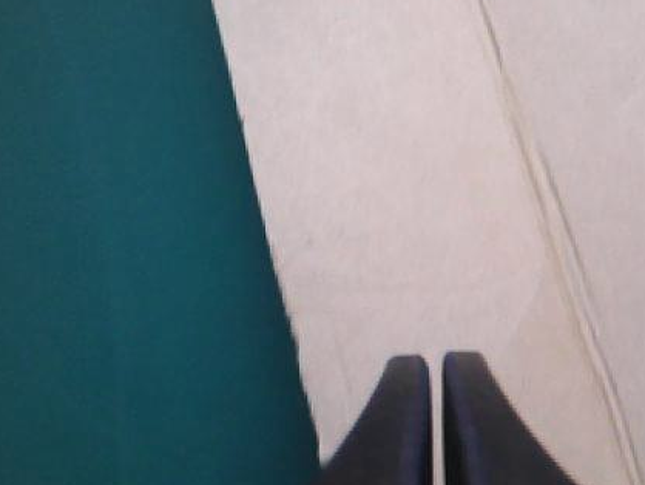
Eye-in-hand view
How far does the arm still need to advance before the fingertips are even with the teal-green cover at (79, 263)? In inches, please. 7.5in
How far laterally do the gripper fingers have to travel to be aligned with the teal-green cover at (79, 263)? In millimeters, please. 144mm to the left
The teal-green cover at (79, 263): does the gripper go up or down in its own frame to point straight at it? down
